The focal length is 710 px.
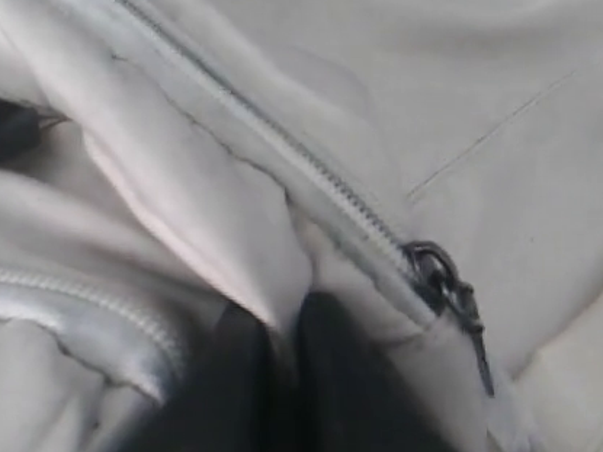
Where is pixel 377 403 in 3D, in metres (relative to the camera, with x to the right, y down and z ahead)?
(0.009, 0.020, 0.086)

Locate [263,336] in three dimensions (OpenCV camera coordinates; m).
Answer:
(-0.006, 0.016, 0.107)

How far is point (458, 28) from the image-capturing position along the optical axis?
0.835 ft

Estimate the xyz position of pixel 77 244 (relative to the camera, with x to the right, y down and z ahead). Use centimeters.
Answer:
(-4.2, 0.4, 13.4)

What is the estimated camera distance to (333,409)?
8.6 centimetres

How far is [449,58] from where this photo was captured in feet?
0.824

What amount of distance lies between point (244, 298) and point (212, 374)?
0.90 inches

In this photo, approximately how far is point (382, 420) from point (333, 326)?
0.024 metres

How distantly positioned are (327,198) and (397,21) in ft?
0.468

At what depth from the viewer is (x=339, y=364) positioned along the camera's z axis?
95mm

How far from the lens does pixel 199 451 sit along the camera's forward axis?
75 mm

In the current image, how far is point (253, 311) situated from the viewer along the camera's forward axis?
0.360ft

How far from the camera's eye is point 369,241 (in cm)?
12.7

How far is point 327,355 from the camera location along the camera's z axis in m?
0.098

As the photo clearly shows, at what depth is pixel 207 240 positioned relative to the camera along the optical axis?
0.116 metres
